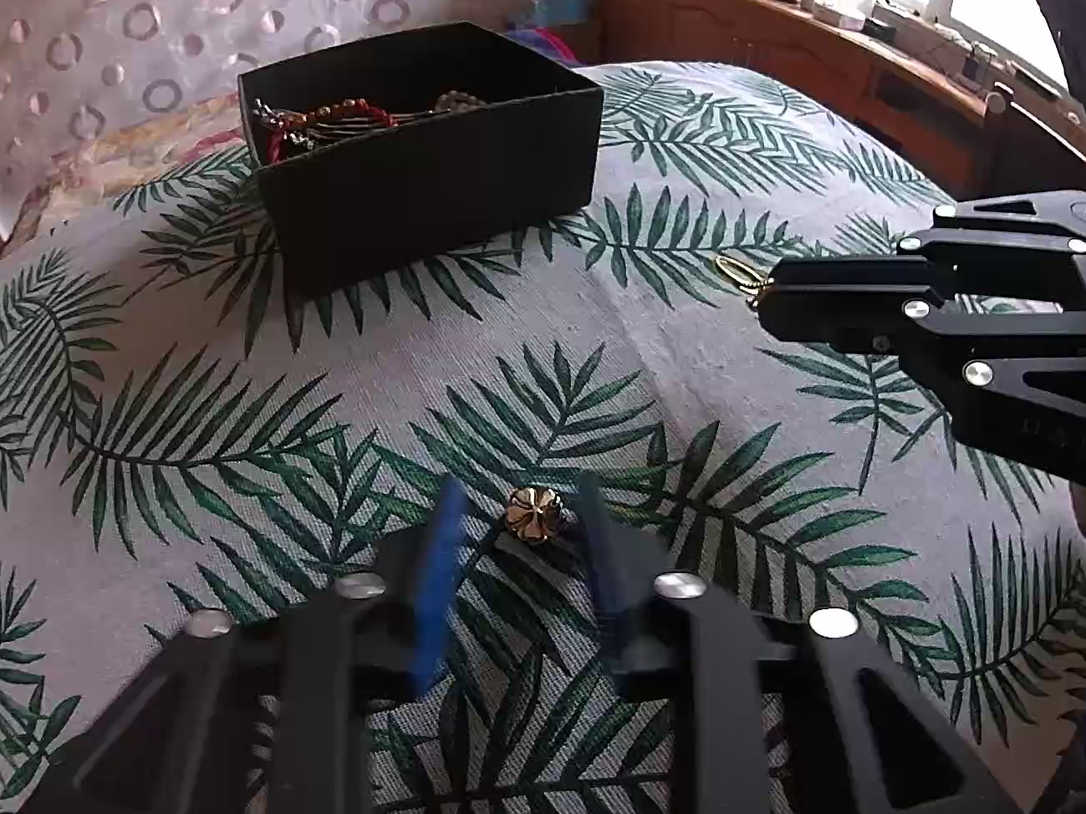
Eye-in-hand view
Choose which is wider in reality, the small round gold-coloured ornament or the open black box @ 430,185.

The open black box.

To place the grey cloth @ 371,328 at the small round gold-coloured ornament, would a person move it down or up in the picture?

Down.

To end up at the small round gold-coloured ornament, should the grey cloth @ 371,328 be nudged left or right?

Right.

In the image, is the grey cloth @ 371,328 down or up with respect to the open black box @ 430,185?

Down.

